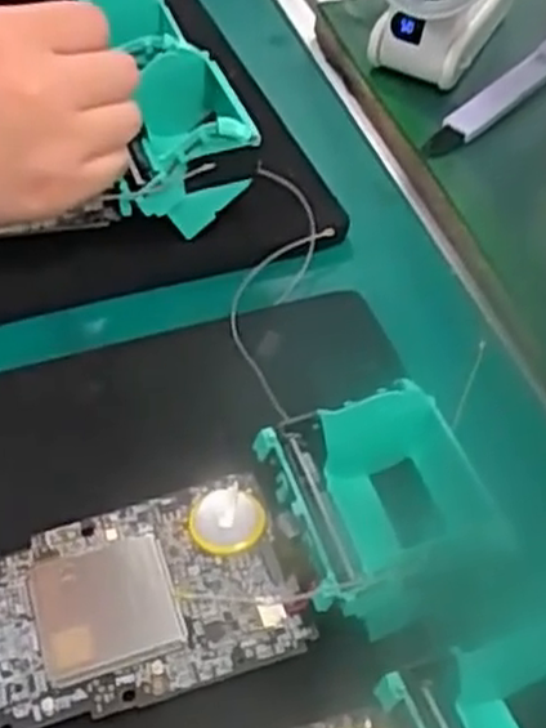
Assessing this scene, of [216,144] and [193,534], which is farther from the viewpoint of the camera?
[216,144]

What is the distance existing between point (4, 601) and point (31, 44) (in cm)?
19.7

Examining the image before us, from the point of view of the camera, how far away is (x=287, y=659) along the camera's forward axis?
25.8 cm

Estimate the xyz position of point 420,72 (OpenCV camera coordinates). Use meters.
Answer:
(0.074, -0.146, 0.477)

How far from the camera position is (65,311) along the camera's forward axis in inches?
15.19

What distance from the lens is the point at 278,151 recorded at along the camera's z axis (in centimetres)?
43.7

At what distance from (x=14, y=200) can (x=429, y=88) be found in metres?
0.228

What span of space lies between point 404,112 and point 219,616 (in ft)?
0.952

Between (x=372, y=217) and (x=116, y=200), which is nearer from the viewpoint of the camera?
(x=116, y=200)

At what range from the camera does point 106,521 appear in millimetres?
294

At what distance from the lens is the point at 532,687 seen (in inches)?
10.52

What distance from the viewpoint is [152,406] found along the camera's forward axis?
0.345 meters

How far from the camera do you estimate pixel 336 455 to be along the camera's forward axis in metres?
0.311

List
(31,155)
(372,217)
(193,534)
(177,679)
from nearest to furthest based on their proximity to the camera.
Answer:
(177,679)
(193,534)
(31,155)
(372,217)

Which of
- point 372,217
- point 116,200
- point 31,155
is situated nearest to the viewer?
point 31,155

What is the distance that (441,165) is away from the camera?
0.443m

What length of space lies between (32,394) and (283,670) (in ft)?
0.488

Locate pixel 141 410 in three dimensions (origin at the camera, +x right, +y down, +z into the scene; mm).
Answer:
(-50, 18, 344)

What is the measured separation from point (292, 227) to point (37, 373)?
13.2cm

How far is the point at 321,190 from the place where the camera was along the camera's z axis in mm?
437

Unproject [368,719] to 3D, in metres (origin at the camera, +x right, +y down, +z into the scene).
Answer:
(0.027, 0.100, 0.249)

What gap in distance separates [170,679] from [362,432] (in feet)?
0.345

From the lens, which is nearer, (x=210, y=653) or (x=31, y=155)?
(x=210, y=653)
